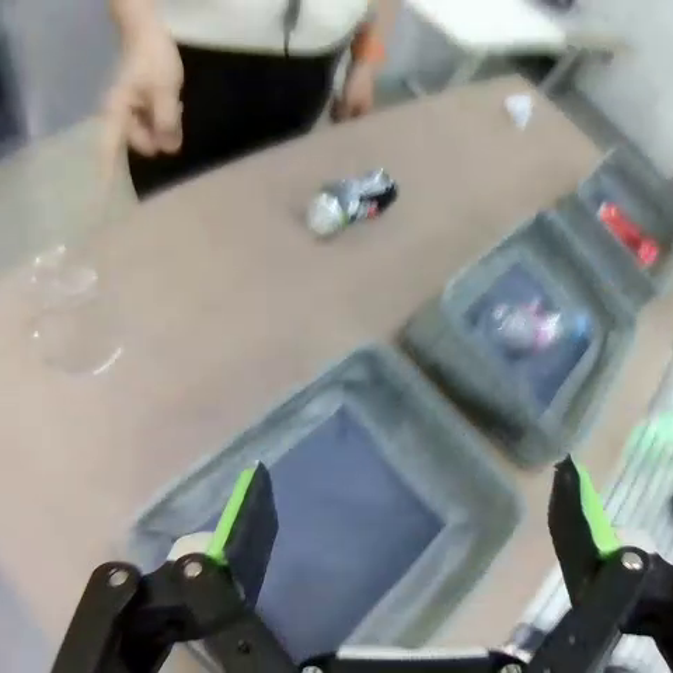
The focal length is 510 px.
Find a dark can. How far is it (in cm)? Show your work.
Position in the image: (349, 202)
Edges: (341, 181), (358, 220)
Span in pixels = √((358 − 341)² + (220 − 181)²) = 43 px
True span ≈ 5.1 cm
Distance = focal length × true span ÷ span in pixels = 510 × 5.1 ÷ 43 = 60.5 cm
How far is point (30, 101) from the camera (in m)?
1.307
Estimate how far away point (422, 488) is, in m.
0.480
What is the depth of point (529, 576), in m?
0.488
